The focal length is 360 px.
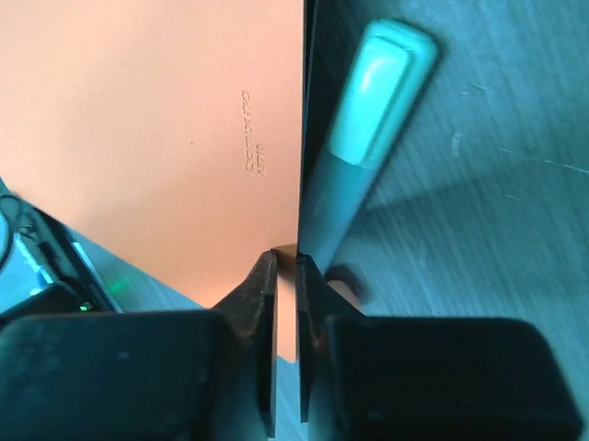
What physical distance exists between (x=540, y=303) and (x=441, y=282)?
36 millimetres

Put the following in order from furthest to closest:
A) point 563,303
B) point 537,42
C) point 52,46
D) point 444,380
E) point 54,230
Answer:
point 54,230 > point 52,46 > point 563,303 > point 537,42 > point 444,380

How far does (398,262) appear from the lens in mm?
158

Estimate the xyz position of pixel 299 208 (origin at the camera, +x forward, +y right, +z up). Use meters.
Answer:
(0.125, 0.001, 0.004)

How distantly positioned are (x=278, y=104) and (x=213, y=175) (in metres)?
0.04

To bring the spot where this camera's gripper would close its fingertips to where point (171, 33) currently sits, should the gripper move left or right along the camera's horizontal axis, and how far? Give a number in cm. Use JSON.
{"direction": "left", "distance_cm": 3.8}

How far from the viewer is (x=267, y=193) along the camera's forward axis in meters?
0.13

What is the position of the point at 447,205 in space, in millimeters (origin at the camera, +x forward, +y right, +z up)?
(136, 57, 6)

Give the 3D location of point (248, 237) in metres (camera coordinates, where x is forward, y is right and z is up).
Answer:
(0.145, -0.019, -0.007)

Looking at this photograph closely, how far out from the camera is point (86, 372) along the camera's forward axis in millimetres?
31

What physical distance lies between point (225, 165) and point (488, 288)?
0.370 ft

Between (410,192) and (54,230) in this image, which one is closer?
(410,192)

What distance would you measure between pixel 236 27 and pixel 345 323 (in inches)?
3.73

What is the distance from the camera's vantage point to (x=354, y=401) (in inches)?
1.29

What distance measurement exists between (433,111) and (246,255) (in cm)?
9.1

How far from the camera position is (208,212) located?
0.15 meters

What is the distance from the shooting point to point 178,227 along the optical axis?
17.1 centimetres

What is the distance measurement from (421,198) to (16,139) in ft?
0.82

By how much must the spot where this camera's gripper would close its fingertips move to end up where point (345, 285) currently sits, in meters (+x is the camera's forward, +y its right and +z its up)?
(0.024, 0.027, -0.013)

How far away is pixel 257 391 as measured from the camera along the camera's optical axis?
7.0 cm

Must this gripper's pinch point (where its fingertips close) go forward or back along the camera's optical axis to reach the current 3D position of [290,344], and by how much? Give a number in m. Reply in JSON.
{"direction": "forward", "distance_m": 0.019}

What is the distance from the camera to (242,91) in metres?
0.11

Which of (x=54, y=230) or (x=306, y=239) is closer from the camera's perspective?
(x=306, y=239)

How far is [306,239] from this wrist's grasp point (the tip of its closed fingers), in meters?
0.02

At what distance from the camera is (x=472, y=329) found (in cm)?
3.3

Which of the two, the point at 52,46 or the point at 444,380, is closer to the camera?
the point at 444,380

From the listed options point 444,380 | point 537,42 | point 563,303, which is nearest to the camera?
point 444,380
